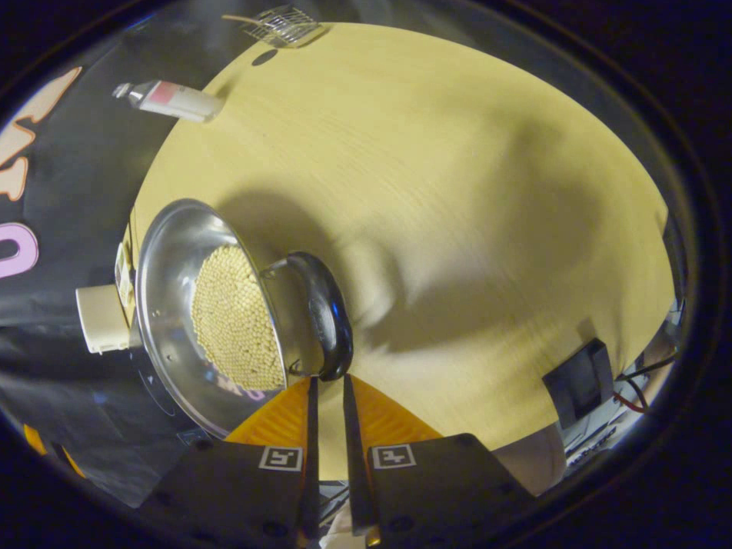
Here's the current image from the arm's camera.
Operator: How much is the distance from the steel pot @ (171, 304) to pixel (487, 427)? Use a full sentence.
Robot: The direct distance between the steel pot @ (171, 304) and pixel (487, 427) works out to 38.1 cm.
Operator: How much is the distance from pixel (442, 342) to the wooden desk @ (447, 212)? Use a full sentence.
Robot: The direct distance between pixel (442, 342) and the wooden desk @ (447, 212) works out to 10.4 cm.
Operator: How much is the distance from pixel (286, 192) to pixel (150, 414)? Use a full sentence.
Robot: The direct distance between pixel (286, 192) and pixel (150, 414) works out to 94.8 cm.
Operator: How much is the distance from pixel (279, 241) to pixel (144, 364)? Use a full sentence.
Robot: The direct distance between pixel (279, 241) and pixel (144, 364) works out to 45.0 cm.
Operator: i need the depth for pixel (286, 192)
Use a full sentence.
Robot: The estimated depth of pixel (286, 192) from the camera is 21.6 cm.
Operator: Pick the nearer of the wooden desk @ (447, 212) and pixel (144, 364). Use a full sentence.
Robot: Depth-wise, of the wooden desk @ (447, 212) and pixel (144, 364), the nearer is the wooden desk @ (447, 212).
